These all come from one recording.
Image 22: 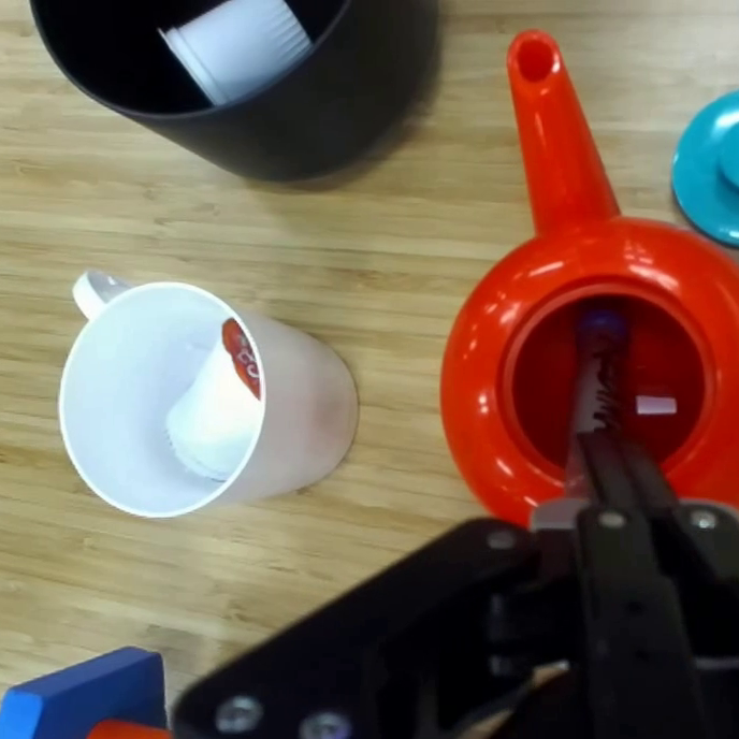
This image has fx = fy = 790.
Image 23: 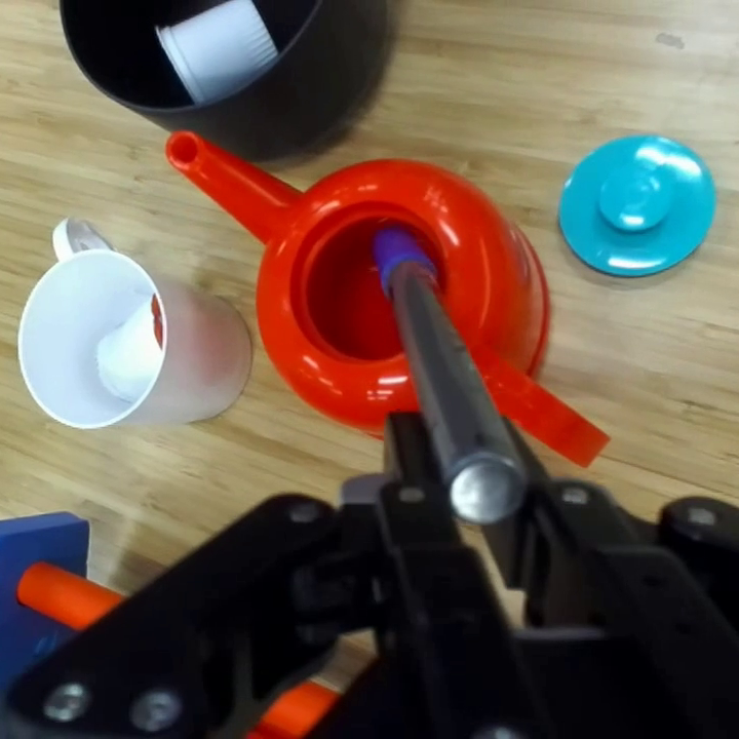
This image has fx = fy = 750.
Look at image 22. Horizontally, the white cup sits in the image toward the left.
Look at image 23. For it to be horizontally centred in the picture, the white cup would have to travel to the right.
